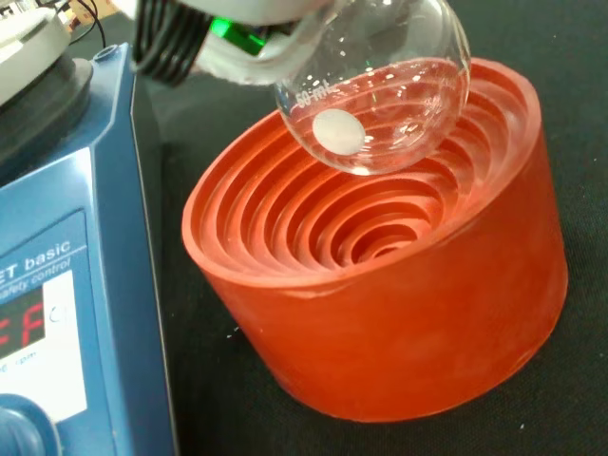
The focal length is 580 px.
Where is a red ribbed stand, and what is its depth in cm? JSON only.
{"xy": [380, 304], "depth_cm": 11.8}
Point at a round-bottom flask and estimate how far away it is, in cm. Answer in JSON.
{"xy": [380, 100], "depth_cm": 14.1}
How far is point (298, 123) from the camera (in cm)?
14.9
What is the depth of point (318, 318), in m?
0.122
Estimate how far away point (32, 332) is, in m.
0.144
